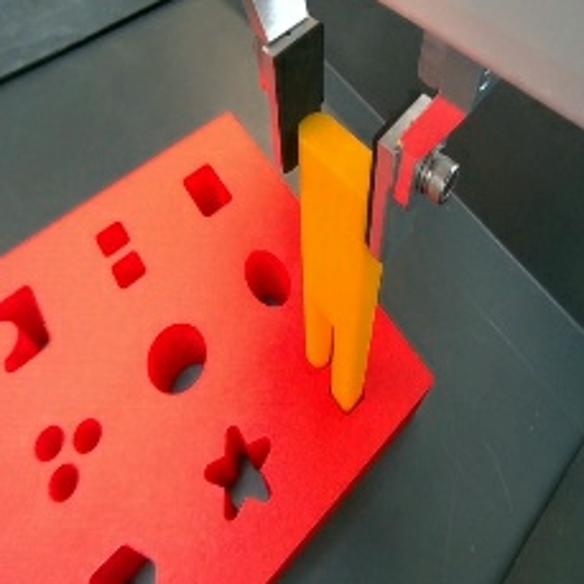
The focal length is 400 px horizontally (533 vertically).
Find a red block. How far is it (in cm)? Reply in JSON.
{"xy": [110, 467], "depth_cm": 21.6}
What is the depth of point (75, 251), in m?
0.269
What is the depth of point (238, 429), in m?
0.231
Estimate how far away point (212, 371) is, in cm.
24.1
